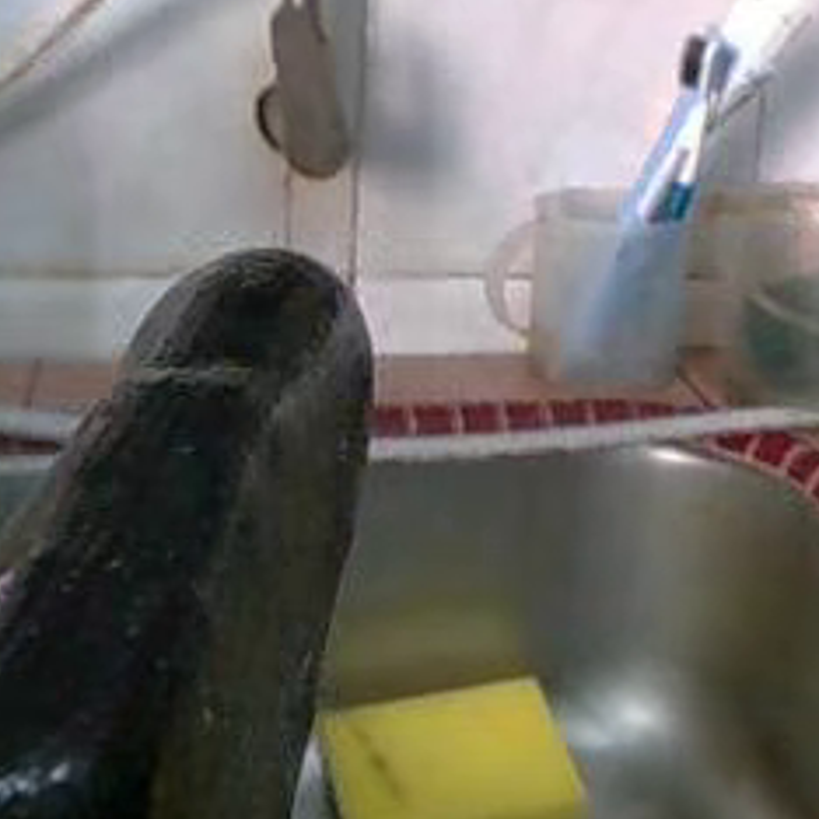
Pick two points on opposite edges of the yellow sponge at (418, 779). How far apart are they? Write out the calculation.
True span: about 9.6 cm
Edges: (332, 795), (567, 754)
Span in pixels = sqrt((567 - 332)^2 + (795 - 754)^2) = 239 px
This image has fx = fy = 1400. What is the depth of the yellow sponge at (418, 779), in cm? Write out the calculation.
Distance from the camera = focal length * true span / span in pixels = 1400 * 9.6 / 239 = 56.2 cm
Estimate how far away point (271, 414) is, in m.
0.077
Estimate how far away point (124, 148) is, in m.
0.595
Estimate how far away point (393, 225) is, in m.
0.636
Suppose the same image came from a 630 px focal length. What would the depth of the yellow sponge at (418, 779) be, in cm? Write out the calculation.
Distance from the camera = focal length * true span / span in pixels = 630 * 9.6 / 239 = 25.3 cm
